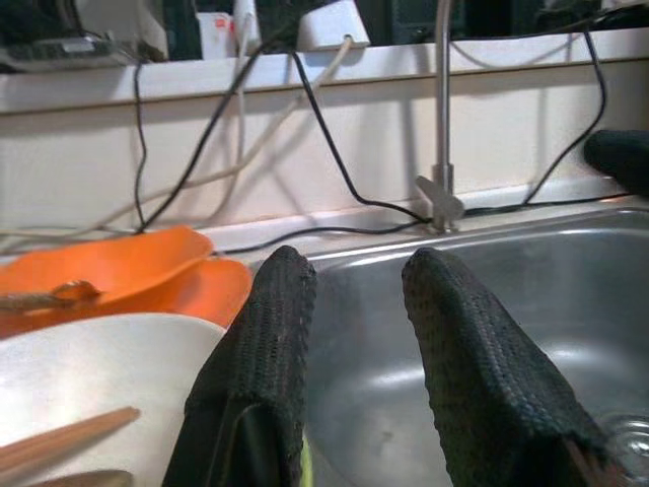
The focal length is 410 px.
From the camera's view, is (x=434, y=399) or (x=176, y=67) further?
(x=176, y=67)

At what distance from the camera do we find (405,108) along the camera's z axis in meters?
0.554

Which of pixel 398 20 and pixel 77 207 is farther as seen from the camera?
pixel 398 20

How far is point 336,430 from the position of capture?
44.8 cm

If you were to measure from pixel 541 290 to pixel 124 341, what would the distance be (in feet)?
1.665

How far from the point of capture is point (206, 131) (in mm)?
434

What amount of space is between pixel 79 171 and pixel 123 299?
28.5 centimetres

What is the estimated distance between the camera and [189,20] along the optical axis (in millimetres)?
516

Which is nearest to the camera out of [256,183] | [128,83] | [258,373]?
[258,373]

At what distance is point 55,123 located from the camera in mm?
480

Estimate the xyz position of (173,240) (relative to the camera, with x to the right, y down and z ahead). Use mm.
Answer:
(-160, -1, 421)

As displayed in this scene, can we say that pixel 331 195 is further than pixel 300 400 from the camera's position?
Yes

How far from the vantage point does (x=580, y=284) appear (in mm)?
526

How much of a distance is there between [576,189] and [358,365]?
0.434 metres

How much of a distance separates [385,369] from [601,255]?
30.8 cm

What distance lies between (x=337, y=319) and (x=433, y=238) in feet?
0.528

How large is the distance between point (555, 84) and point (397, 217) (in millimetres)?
298

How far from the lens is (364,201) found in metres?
0.494

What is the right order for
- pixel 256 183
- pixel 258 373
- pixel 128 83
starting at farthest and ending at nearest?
pixel 256 183 > pixel 128 83 > pixel 258 373

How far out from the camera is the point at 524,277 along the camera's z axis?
1.737 feet

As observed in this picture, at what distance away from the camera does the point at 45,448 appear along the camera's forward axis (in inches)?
6.29

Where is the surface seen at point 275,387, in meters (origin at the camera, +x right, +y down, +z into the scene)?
(-0.008, 0.021, 0.060)

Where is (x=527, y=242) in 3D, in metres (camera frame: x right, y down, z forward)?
(0.254, 0.001, 0.520)
